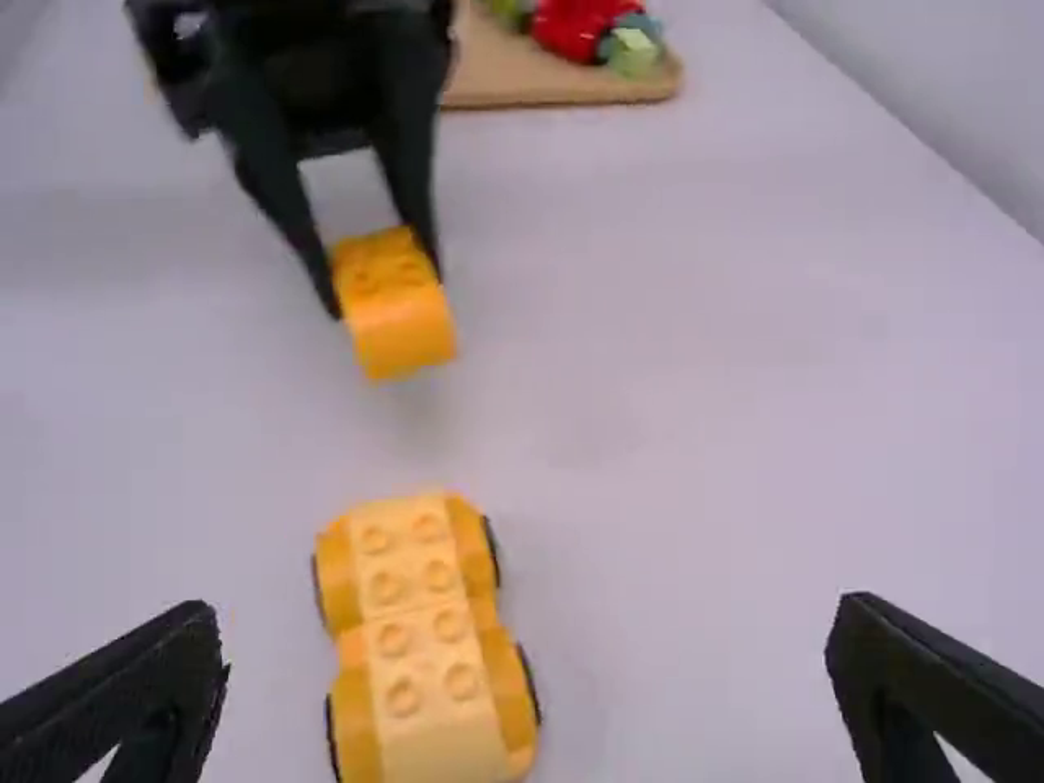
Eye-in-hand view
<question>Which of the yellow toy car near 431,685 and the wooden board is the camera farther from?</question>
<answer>The wooden board.</answer>
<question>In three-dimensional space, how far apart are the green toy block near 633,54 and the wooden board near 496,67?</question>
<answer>Roughly 10.3 cm.</answer>
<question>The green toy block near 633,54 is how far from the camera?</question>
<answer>Roughly 45.8 cm.</answer>
